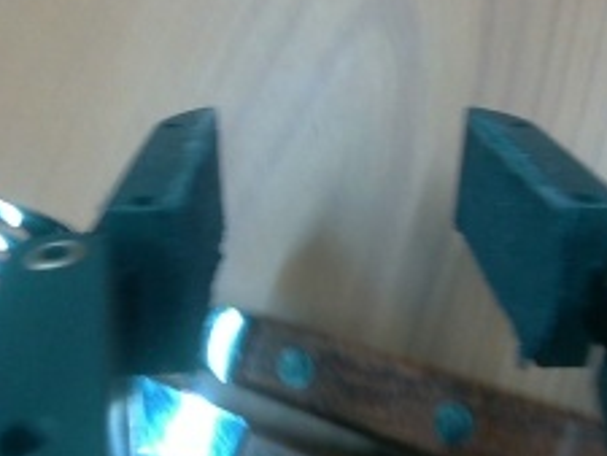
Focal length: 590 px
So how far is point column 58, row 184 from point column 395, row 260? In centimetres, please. 8.1 cm
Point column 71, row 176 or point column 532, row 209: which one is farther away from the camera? point column 71, row 176
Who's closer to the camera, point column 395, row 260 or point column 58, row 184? point column 395, row 260
